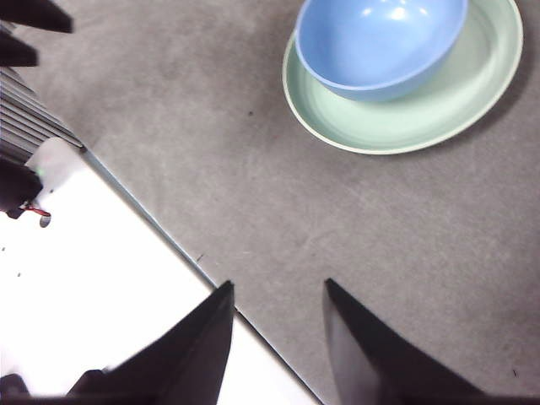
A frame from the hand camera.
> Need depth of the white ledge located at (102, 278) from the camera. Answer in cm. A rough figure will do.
39
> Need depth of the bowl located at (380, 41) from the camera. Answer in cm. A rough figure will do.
36
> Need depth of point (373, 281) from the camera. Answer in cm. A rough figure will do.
30
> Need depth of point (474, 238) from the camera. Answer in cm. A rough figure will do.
28
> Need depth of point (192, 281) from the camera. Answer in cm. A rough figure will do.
36
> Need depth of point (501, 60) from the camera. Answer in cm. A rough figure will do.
31
